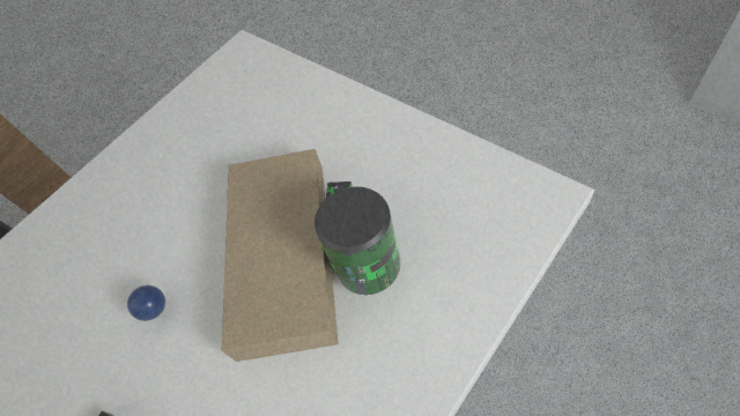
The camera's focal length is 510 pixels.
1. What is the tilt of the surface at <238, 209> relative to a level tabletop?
Around 0 degrees.
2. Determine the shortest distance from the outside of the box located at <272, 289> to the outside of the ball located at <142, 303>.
Around 8 centimeters.
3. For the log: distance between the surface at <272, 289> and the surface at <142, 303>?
Around 15 centimeters.
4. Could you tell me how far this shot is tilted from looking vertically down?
Around 33 degrees.
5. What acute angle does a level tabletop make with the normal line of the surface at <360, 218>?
Around 90 degrees.
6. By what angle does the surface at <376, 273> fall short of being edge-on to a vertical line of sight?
Around 0 degrees.
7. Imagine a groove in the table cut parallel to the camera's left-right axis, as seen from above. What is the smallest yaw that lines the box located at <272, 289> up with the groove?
Around 83 degrees.
